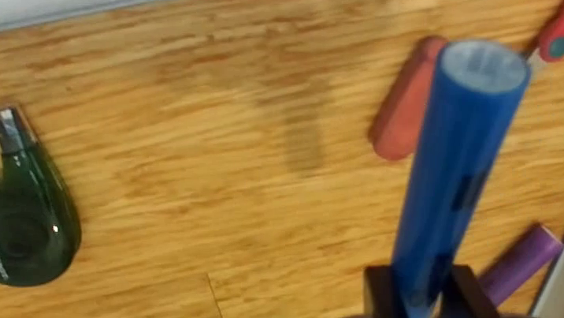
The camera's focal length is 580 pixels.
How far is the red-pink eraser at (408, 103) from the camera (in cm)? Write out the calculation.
True size ≈ 5.8 cm
Endpoints: (383, 158), (440, 37)
Size in the image = √((440 − 383)² + (158 − 37)²) = 134 px
Distance = focal length × true size ÷ size in the image = 580 × 5.8 ÷ 134 = 25.1 cm
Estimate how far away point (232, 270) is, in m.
0.311
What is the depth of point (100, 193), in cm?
27.2
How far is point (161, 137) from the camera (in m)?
0.262
